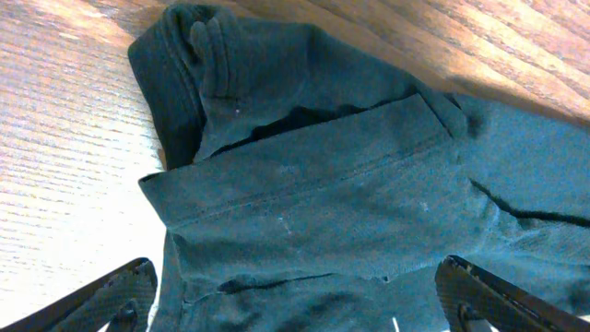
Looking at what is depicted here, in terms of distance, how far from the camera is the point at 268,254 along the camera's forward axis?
5.35 inches

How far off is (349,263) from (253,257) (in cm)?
4.7

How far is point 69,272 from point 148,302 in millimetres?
87

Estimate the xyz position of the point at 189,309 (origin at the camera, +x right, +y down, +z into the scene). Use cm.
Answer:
(-5.5, 7.3, 15.3)

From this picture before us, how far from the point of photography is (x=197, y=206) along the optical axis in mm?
120

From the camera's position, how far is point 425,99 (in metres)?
0.136

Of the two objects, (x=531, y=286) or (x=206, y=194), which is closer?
(x=206, y=194)

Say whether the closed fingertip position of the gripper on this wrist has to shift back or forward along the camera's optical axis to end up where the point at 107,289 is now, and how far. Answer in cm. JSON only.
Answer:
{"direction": "back", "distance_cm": 2.3}

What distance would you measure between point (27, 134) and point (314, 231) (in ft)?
0.424

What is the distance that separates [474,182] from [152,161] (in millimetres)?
164

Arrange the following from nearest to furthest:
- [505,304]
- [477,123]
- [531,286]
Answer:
[505,304], [477,123], [531,286]

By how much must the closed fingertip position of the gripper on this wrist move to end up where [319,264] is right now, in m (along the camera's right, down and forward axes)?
(0.012, 0.013, 0.048)

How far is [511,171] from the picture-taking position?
166mm

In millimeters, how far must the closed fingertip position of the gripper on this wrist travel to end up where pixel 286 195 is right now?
37

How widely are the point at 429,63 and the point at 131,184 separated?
15.4cm

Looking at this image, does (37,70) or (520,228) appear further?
(520,228)

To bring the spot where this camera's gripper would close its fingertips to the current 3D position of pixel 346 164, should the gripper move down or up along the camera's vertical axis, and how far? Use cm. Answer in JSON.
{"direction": "up", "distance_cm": 3.5}

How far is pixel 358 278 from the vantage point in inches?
6.60

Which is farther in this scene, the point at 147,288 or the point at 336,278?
the point at 336,278

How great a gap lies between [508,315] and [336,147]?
3.16 inches

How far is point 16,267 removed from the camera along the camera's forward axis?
5.53 inches

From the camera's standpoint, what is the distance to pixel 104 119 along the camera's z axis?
12.8cm

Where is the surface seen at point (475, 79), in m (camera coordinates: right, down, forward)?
(0.092, -0.045, 0.153)

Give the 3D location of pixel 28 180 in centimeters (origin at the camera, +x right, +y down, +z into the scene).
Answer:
(-11.8, 0.6, 13.0)

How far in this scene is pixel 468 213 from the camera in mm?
157

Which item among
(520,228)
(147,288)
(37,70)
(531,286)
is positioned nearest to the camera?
(147,288)

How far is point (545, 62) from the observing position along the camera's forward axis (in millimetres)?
157
